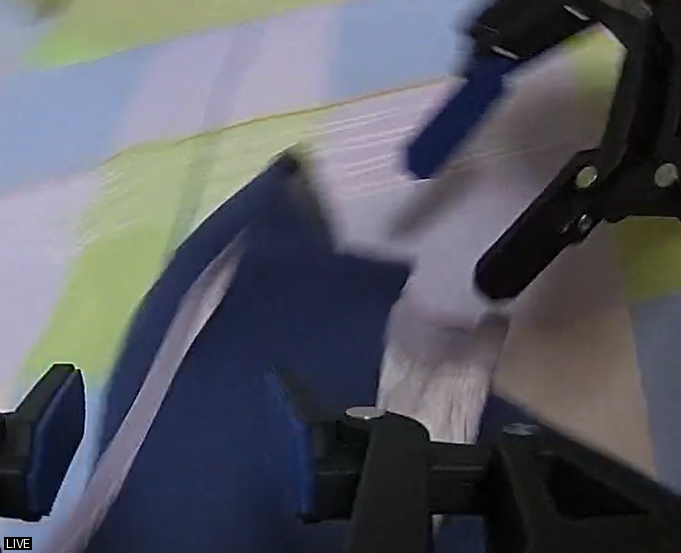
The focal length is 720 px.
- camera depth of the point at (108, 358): 0.315 meters
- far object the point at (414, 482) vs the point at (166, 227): the point at (166, 227)
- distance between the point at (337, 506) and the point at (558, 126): 0.266 meters
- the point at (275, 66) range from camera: 0.427 meters
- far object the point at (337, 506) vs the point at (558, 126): the point at (558, 126)
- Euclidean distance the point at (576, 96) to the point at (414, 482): 0.290 meters
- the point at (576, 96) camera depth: 0.332 meters
